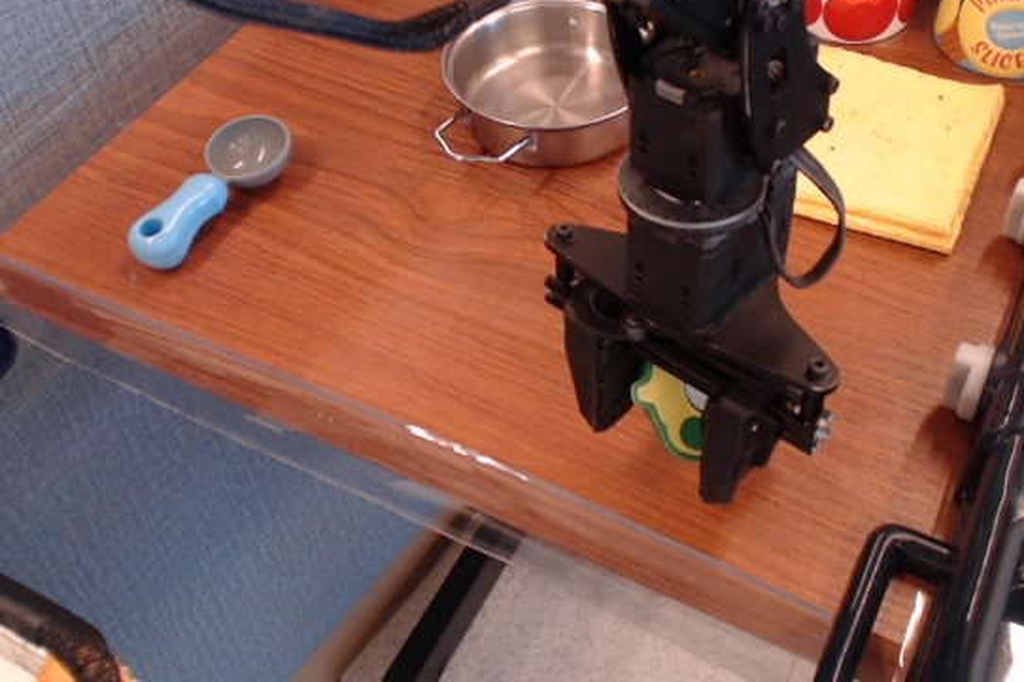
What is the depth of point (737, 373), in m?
0.339
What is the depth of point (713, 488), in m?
0.351
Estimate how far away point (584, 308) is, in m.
0.355
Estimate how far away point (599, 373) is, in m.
0.365
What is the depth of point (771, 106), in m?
0.279
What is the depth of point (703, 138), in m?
0.283
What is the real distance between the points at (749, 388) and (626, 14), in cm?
11.3
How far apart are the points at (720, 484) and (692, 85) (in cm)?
13.1
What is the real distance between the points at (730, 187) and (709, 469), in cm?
9.6
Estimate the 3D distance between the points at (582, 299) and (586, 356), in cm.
1.8
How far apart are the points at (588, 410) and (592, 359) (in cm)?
2.7
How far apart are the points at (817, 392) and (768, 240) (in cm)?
4.7
